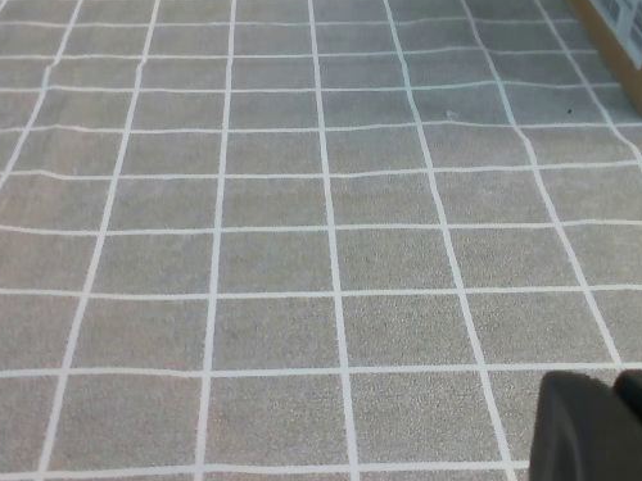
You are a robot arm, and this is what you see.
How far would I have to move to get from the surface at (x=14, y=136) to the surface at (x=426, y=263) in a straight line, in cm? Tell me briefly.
roughly 21.6 centimeters

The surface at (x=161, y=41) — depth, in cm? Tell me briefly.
About 46.5 centimeters from the camera.

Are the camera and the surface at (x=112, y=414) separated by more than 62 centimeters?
No

